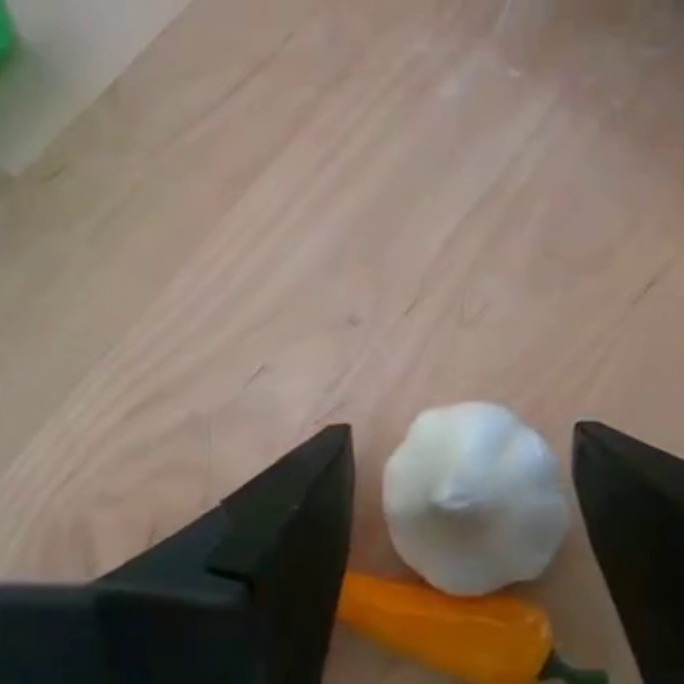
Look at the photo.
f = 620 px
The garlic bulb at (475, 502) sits 0.9 cm from the gripper's fingertips.
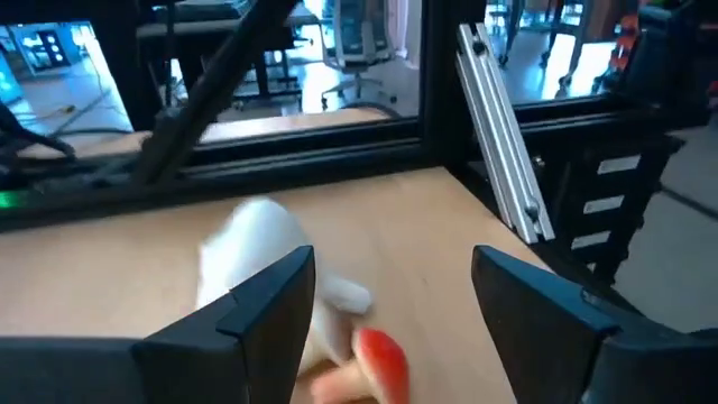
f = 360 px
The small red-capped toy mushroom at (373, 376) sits 4.3 cm from the gripper's fingertips.
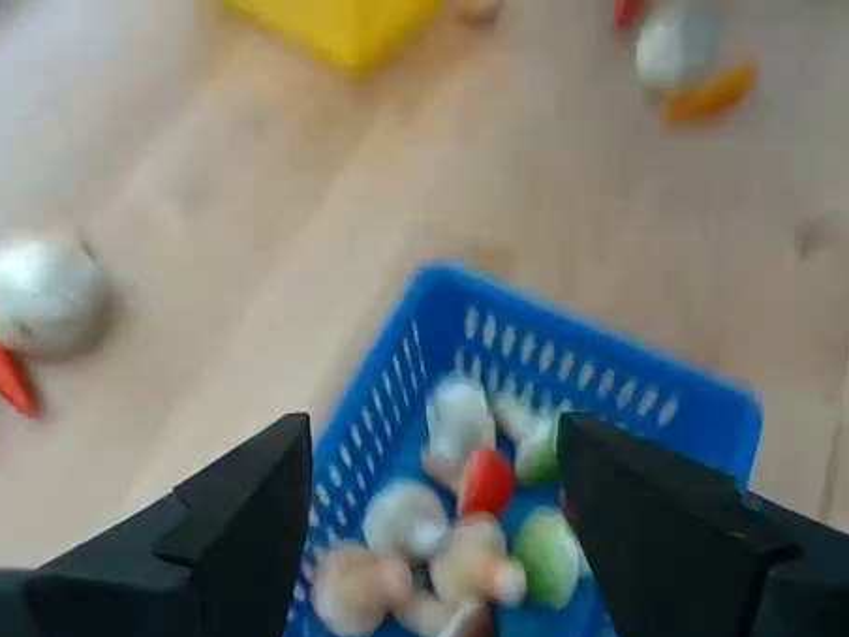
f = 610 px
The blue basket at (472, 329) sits 10.9 cm from the gripper's fingertips.
